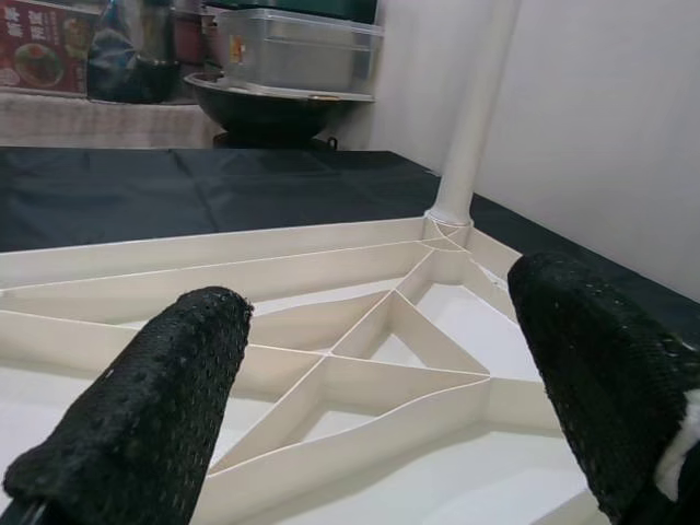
Along the camera's optical axis, how much farther is pixel 326,333 than pixel 381,431? Use a full sentence.

The difference in camera distance, pixel 326,333 minus pixel 381,431, is 3.6 inches.

Please report how much more distance separates the camera from pixel 72,243 than from the crossed ribs at 361,361. Use a full sentence.

From the viewpoint, pixel 72,243 is farther than the crossed ribs at 361,361 by approximately 5.9 inches.

If I'm looking through this camera, how far away is pixel 440,411? Tell me briefly.

The distance from the camera to pixel 440,411 is 9.4 inches.

Camera distance of pixel 223,325? Tell me briefly.

The image puts pixel 223,325 at a depth of 3.5 inches.

Any idea how far pixel 440,411 is from the crossed ribs at 361,361? Use a full sentence.

Measured point to point, pixel 440,411 and the crossed ribs at 361,361 are 2.0 inches apart.

